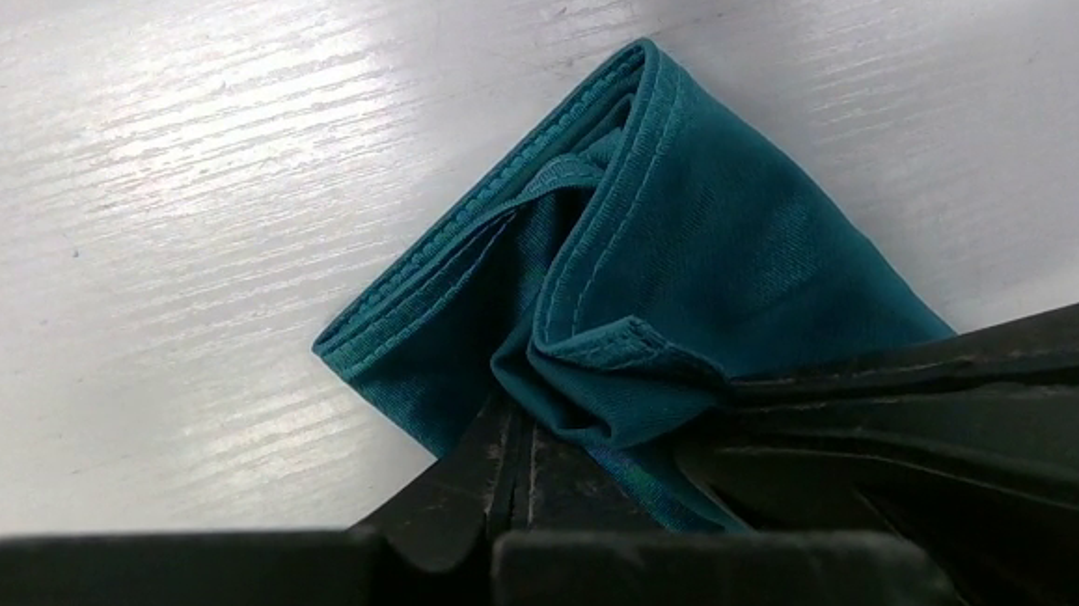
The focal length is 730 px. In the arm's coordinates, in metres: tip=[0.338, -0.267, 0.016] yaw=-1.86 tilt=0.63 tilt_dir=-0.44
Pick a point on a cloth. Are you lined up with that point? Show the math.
Cloth: at (645, 258)
Where the gripper would land, going straight down: (527, 393)
Error right in the image ≈ 0.020 m
Error up in the image ≈ 0.032 m
Image right, in the arm's axes = (cos(yaw), sin(yaw)) = (cos(-1.86), sin(-1.86)) = (-0.285, -0.958)
Image up, in the arm's axes = (-sin(yaw), cos(yaw)) = (0.958, -0.285)
Move = error right × image right + error up × image up = 0.020 × (-0.285, -0.958) + 0.032 × (0.958, -0.285) = (0.025, -0.028) m
New position = tip + move = (0.338, -0.267) + (0.025, -0.028) = (0.363, -0.295) m
Distance to move = √(0.025² + (-0.028)²) = 0.038 m
Lined up (within 0.02 m)? 0.038 ≥ 0.02, so no
